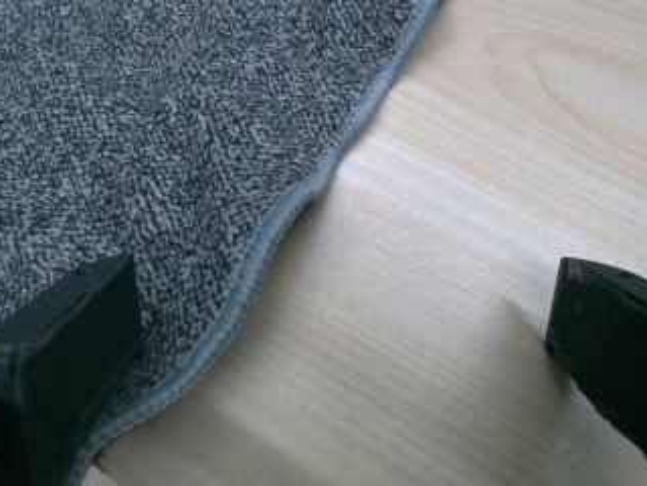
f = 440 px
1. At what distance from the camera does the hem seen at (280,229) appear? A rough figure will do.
Maybe 10 cm.
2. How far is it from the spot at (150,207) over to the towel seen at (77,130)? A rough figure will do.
Just about 3 cm.
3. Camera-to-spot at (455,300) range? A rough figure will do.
Somewhere near 10 cm.
